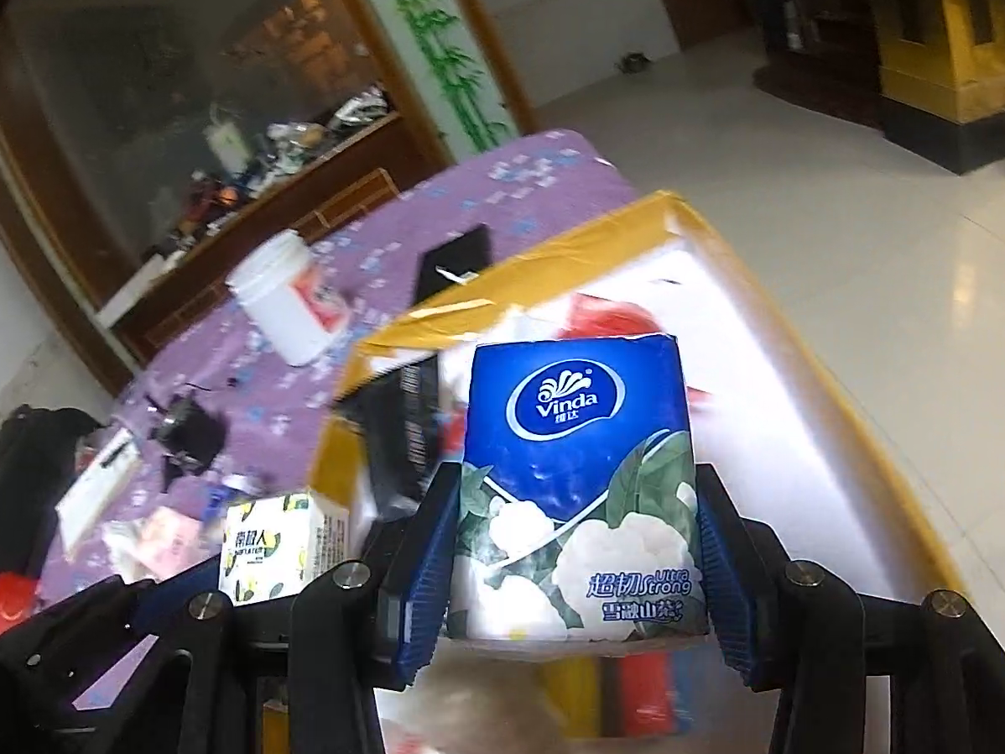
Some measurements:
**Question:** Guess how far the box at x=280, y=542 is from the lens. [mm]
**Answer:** Close to 130 mm.

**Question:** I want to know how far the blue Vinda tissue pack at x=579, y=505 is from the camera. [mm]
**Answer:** Roughly 104 mm.

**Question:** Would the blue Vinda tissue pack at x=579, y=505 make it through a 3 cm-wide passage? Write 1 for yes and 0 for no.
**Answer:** 0

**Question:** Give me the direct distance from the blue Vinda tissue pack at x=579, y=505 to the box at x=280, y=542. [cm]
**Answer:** About 9.7 cm, straight-line.

